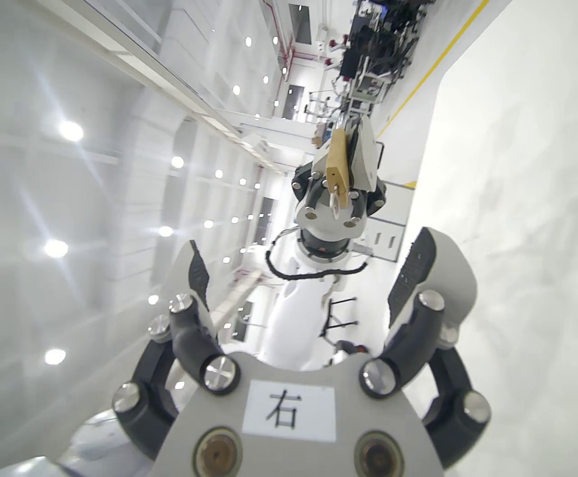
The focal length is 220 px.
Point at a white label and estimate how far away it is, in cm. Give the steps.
Position in the image: (280, 409)
Edges: (246, 406), (335, 415)
Size in pixels = sqrt((335 - 246)^2 + (415 - 406)^2) = 89 px
True size: about 2.7 cm
Distance from the camera = focal length * true size / size in pixels = 220 * 2.7 / 89 = 6.7 cm
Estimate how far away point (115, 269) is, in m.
3.662
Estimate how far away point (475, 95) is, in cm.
36.2
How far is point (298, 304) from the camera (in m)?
0.363
